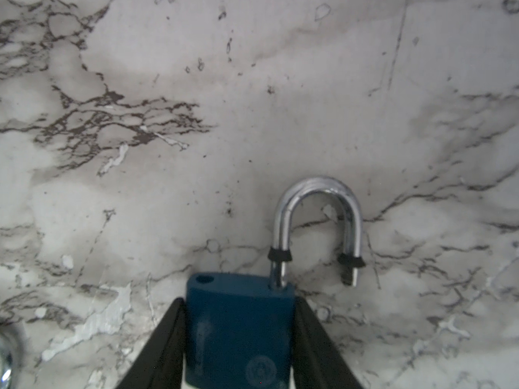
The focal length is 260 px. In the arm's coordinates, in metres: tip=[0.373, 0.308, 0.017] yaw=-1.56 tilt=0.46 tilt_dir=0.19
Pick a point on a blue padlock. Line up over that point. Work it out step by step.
Blue padlock: pixel (240, 336)
Going straight down, the gripper lands at: (239, 313)
Gap right in the picture ≈ 0.001 m
Gap up in the picture ≈ -0.002 m
Picture right, in the arm's axes = (cos(yaw), sin(yaw)) = (cos(-1.56), sin(-1.56)) = (0.011, -1.000)
Picture up, in the arm's axes = (-sin(yaw), cos(yaw)) = (1.000, 0.011)
Move = gap right × picture right + gap up × picture up = 0.001 × (0.011, -1.000) + (-0.002) × (1.000, 0.011) = (-0.002, -0.001) m
Target = tip + move = (0.373, 0.308) + (-0.002, -0.001) = (0.371, 0.307) m
Distance to move = √((-0.002)² + (-0.001)²) = 0.002 m
Lined up already (within 0.02 m)? 0.002 < 0.02, so yes
